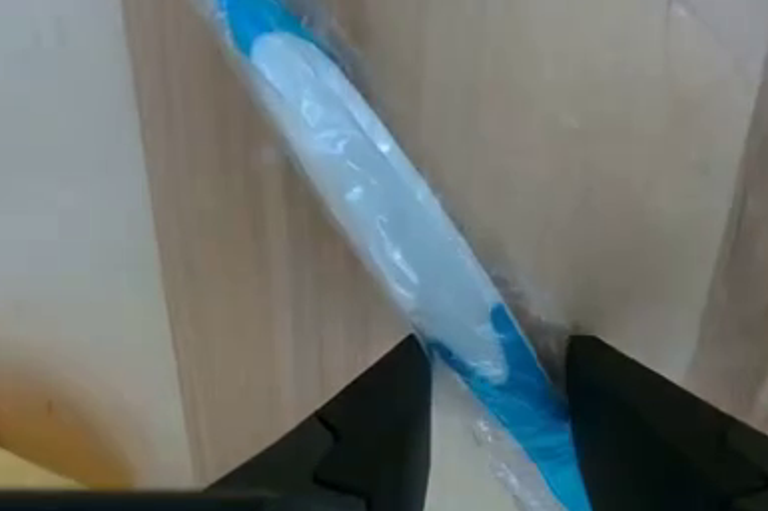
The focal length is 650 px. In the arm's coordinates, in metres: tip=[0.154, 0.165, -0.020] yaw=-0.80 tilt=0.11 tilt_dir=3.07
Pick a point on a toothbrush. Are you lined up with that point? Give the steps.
Toothbrush: pixel (407, 240)
Where the gripper would land: (504, 360)
Offset right in the image ≈ -0.015 m
Offset up in the image ≈ 0.027 m
Image right, in the arm's axes = (cos(yaw), sin(yaw)) = (cos(-0.80), sin(-0.80)) = (0.697, -0.717)
Image up, in the arm's axes = (-sin(yaw), cos(yaw)) = (0.717, 0.697)
Move = offset right · image right + offset up · image up = -0.015 · (0.697, -0.717) + 0.027 · (0.717, 0.697) = (0.009, 0.030) m
New position = tip + move = (0.154, 0.165) + (0.009, 0.030) = (0.163, 0.195) m
Length of the move = √(0.009² + 0.030²) = 0.031 m
Lined up (within 0.02 m)? 0.031 ≥ 0.02, so no
